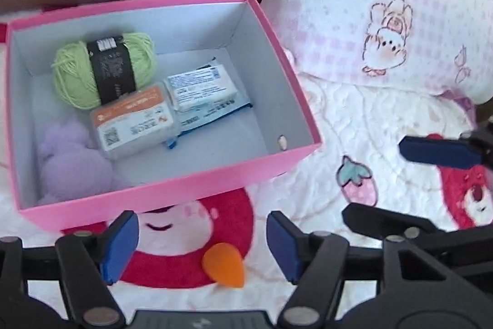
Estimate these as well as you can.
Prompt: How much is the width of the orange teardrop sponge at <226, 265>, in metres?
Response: 0.045 metres

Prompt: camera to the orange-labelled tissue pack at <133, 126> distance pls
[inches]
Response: 13.9 inches

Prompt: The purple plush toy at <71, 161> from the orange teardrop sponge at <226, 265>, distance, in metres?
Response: 0.192 metres

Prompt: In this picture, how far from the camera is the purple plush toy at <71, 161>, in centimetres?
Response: 33.0 centimetres

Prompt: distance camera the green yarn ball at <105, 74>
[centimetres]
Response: 34.4 centimetres

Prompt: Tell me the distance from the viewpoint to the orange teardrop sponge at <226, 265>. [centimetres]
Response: 33.3 centimetres

